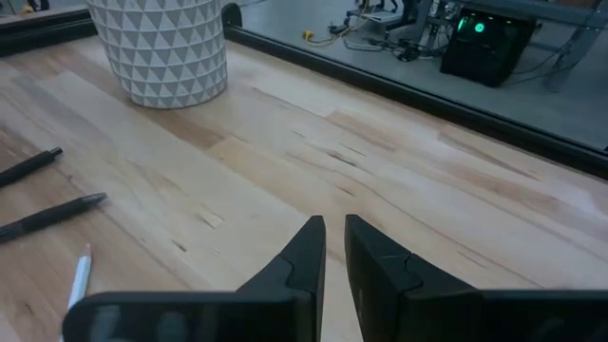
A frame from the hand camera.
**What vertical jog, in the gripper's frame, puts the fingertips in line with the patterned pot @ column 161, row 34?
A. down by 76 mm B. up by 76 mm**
B.

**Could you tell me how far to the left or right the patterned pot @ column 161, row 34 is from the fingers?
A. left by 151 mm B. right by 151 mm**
A.

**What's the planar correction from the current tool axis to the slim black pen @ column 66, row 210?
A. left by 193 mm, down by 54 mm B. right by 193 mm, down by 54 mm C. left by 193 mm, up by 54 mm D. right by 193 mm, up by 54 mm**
A.

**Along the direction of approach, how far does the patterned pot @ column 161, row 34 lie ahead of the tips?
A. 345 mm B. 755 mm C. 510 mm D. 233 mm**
D.

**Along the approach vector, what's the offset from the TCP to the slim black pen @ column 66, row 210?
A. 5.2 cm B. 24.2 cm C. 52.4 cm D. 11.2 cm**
D.

